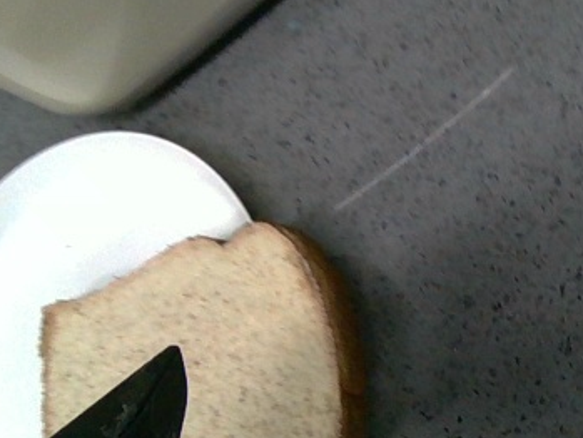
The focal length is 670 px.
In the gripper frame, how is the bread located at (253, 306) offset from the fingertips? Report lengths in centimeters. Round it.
The gripper should go 5 cm to the left, 6 cm down and 9 cm forward.
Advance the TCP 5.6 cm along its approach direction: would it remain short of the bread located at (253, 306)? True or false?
true
